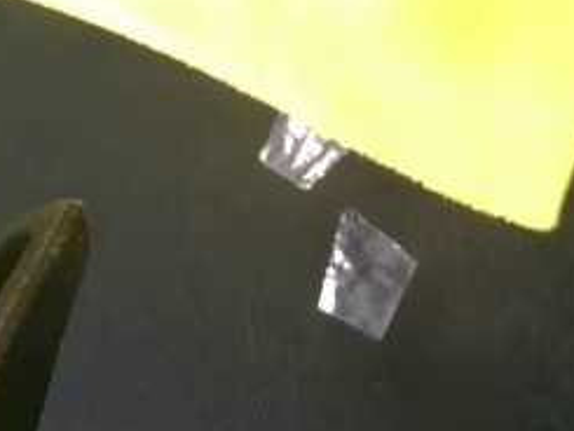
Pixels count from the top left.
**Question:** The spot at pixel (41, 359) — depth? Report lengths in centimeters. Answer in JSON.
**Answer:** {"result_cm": 10.4}

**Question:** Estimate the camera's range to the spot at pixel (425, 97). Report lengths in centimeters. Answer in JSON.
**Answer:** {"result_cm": 15.5}

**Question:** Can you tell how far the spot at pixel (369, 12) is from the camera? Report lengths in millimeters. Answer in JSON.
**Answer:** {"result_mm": 155}

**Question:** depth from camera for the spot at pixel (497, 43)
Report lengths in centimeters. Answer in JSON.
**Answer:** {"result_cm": 14.6}

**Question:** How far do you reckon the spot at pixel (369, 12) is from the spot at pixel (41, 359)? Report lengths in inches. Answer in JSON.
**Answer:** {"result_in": 3.7}

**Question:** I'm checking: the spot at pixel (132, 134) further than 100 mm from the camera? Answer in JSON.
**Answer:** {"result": true}

